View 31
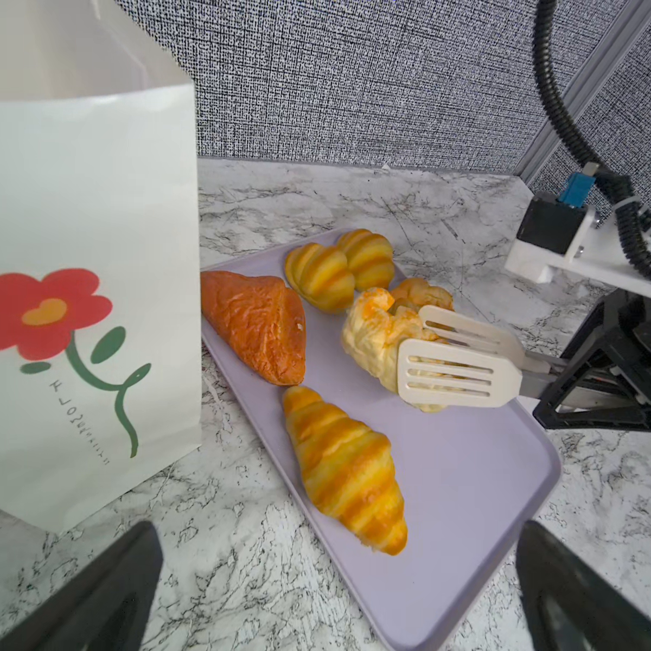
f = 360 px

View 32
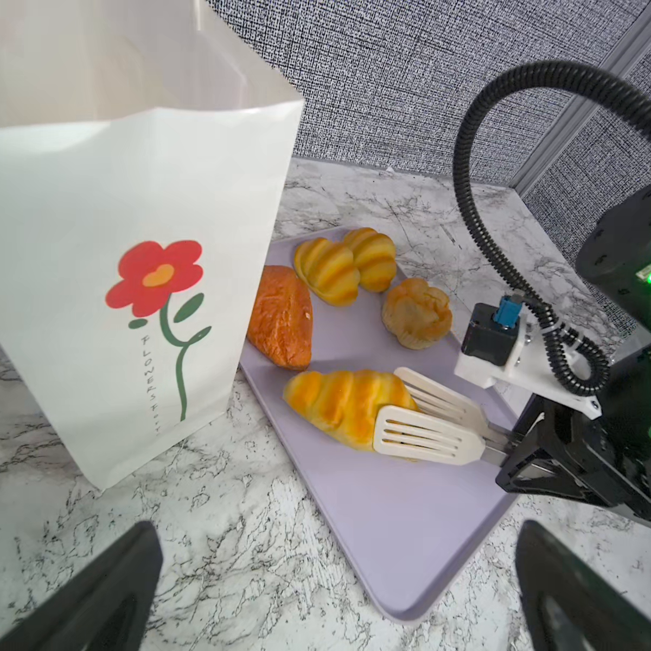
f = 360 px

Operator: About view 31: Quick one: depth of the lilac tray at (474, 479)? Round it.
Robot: 36 cm.
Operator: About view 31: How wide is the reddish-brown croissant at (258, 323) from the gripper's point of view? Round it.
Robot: 9 cm.
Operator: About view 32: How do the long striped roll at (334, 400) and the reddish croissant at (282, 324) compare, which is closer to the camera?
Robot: The long striped roll.
